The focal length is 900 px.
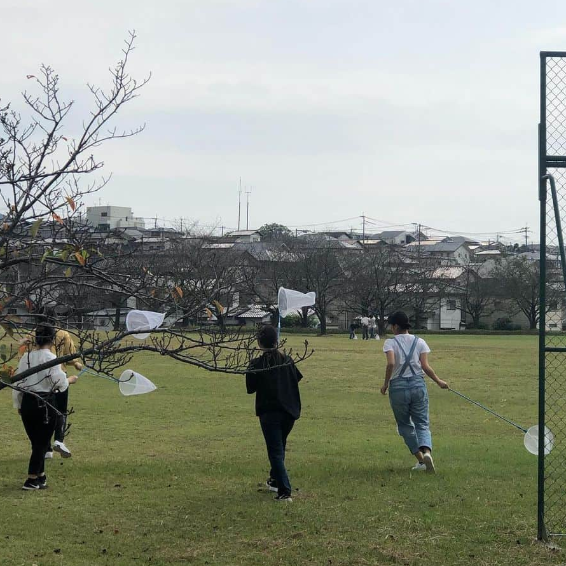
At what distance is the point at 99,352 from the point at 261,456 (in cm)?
647

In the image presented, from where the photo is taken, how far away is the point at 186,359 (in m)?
4.67

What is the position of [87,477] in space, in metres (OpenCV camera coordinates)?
(-2.01, 2.00, 9.22)

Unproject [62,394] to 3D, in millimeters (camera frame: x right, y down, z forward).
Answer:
(-2331, 1181, 9472)

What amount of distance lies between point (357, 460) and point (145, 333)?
633 centimetres

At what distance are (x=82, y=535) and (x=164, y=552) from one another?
0.82 m

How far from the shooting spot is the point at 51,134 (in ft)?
17.3

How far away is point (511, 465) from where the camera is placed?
10115mm

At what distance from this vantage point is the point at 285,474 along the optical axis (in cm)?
821

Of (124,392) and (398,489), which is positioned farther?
(398,489)

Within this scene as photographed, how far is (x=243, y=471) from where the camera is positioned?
9.68 m

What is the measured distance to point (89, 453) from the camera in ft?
35.8

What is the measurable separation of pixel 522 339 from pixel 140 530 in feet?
160

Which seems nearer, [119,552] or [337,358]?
[119,552]

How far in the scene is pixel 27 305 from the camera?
4953 millimetres

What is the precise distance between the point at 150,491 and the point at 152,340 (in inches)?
163

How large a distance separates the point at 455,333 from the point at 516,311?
14.1 metres

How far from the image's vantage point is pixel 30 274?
17.9 ft

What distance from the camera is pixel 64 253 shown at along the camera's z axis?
15.6 ft

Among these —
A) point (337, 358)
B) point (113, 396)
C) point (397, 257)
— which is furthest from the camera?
point (397, 257)

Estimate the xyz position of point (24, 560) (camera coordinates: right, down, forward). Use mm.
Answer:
(-1803, 1936, 6251)

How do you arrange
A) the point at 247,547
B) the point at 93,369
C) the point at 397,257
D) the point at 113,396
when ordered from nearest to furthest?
the point at 93,369, the point at 247,547, the point at 113,396, the point at 397,257

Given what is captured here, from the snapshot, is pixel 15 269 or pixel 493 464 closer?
pixel 15 269
